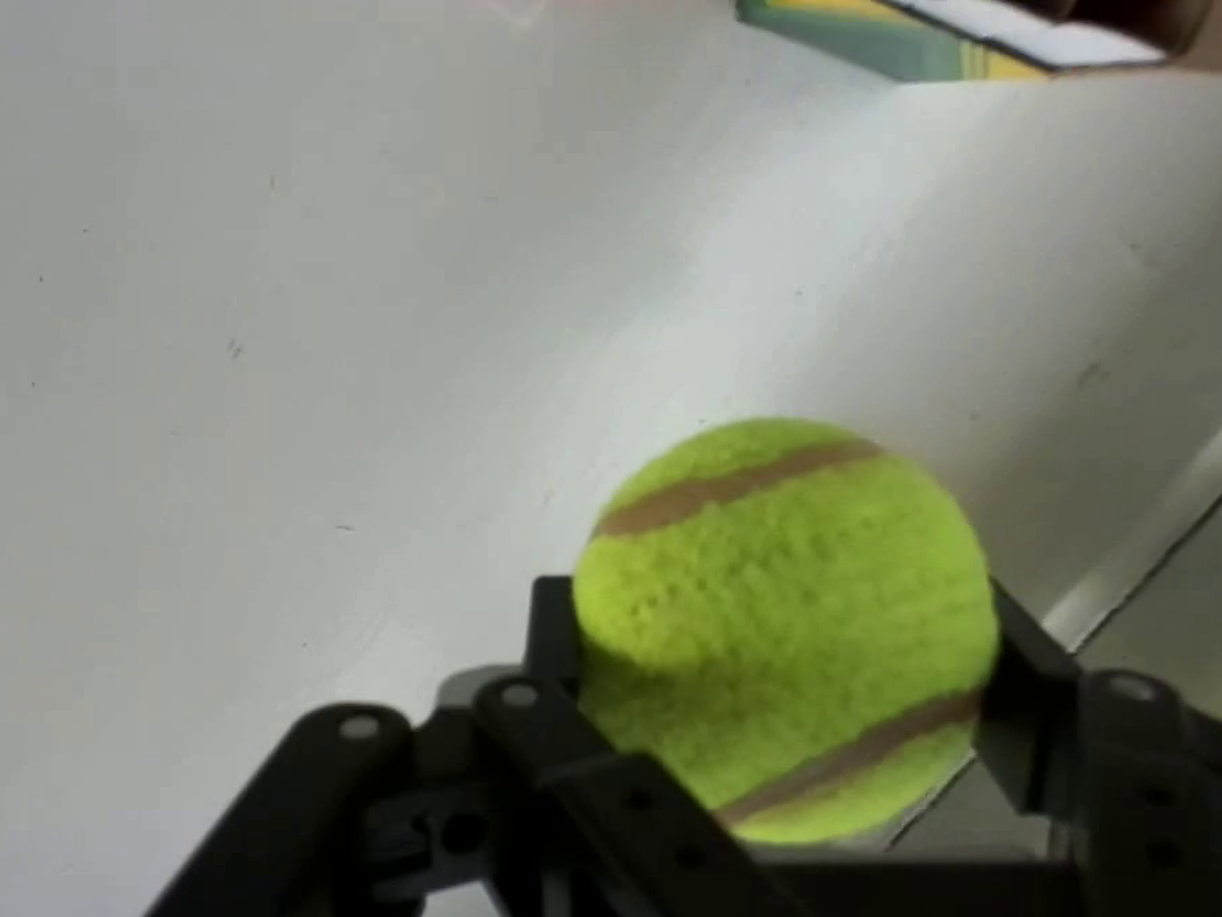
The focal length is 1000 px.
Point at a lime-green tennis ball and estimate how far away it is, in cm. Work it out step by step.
Position in the image: (793, 614)
Opposite edges: (616, 492), (965, 755)
Size in the image = √((965 − 616)² + (755 − 492)²) = 437 px
Physical size ≈ 6.4 cm
Depth = focal length × physical size / size in the image = 1000 × 6.4 / 437 = 14.6 cm
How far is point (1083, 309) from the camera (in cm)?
32.8
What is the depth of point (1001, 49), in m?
0.212
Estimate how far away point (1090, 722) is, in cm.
11.6
